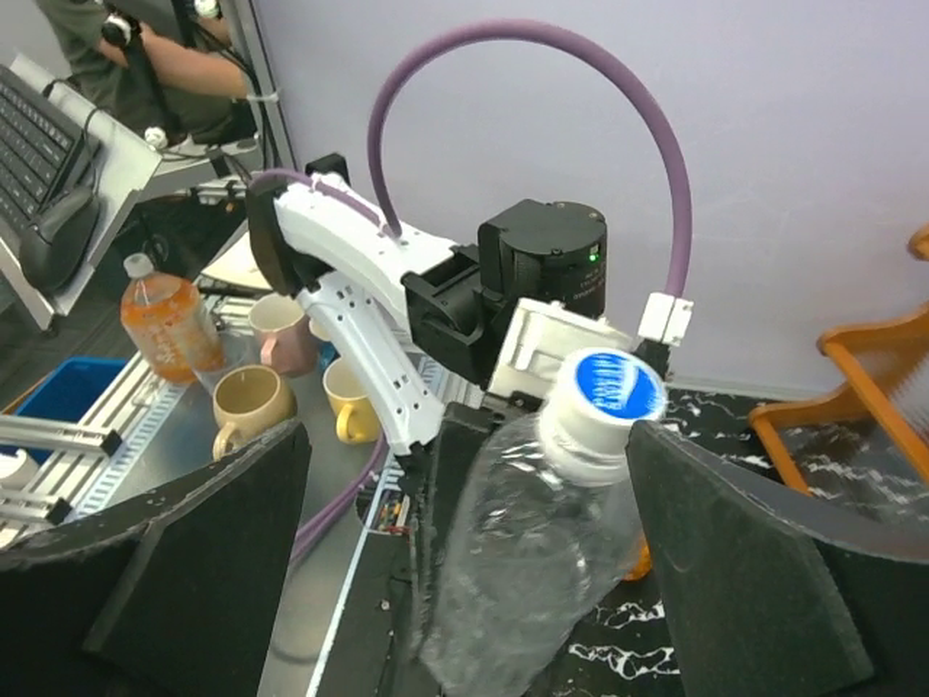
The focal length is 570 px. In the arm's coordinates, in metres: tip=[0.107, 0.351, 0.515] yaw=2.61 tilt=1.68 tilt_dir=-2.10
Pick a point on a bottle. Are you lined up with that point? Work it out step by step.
Bottle: at (546, 530)
Spot straight below the gripper: (468, 549)
Gap right in the picture ≈ 0.025 m
Gap up in the picture ≈ -0.003 m
Picture right, in the arm's axes = (cos(yaw), sin(yaw)) = (cos(2.61), sin(2.61)) = (-0.862, 0.507)
Picture up, in the arm's axes = (-sin(yaw), cos(yaw)) = (-0.507, -0.862)
Move = gap right · picture right + gap up · picture up = 0.025 · (-0.862, 0.507) + (-0.003) · (-0.507, -0.862) = (-0.020, 0.015) m
New position = tip + move = (0.107, 0.351) + (-0.020, 0.015) = (0.087, 0.366) m
Length of the move = √((-0.020)² + 0.015²) = 0.025 m
Lined up (within 0.02 m)? 0.025 ≥ 0.02, so no
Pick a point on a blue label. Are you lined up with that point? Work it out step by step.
Blue label: at (624, 391)
Spot straight below the gripper: (468, 549)
Gap right in the picture ≈ 0.044 m
Gap up in the picture ≈ 0.011 m
Picture right, in the arm's axes = (cos(yaw), sin(yaw)) = (cos(2.61), sin(2.61)) = (-0.862, 0.507)
Picture up, in the arm's axes = (-sin(yaw), cos(yaw)) = (-0.507, -0.862)
Move = gap right · picture right + gap up · picture up = 0.044 · (-0.862, 0.507) + 0.011 · (-0.507, -0.862) = (-0.044, 0.013) m
New position = tip + move = (0.107, 0.351) + (-0.044, 0.013) = (0.063, 0.364) m
Length of the move = √((-0.044)² + 0.013²) = 0.046 m
Lined up (within 0.02 m)? 0.046 ≥ 0.02, so no
